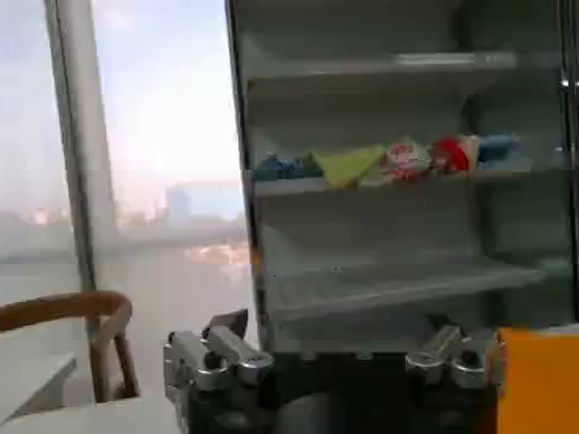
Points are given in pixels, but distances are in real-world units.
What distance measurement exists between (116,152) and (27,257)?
0.558 m

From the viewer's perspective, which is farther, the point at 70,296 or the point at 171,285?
the point at 171,285

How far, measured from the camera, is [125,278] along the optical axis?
5.403 feet

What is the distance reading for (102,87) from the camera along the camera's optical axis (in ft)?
5.303

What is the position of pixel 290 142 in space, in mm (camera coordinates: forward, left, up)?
(1493, -6, 285)

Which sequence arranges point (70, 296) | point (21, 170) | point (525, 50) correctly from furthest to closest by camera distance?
1. point (21, 170)
2. point (70, 296)
3. point (525, 50)

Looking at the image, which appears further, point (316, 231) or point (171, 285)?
point (171, 285)

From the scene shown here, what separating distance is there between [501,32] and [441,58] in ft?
1.079

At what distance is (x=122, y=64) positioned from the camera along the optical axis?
5.327 ft

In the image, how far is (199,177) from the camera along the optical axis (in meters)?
1.647

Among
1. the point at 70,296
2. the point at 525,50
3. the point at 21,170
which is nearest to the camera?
the point at 525,50

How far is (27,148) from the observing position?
5.263 feet

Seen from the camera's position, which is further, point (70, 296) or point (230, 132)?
point (230, 132)

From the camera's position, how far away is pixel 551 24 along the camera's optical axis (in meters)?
1.102

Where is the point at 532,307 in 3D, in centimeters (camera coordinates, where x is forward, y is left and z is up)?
(131.9, -85.2, -31.7)

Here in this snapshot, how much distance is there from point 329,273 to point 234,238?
17.49 inches

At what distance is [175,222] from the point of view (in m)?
1.648

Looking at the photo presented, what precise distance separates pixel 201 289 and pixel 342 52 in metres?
1.122

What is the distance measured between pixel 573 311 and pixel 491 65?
0.801 meters

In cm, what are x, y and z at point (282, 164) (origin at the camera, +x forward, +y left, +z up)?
(119.6, 2.1, 15.9)

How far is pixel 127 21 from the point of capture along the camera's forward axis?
162.5cm

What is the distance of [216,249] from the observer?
1.656 m

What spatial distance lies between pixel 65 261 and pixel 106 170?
41.1cm
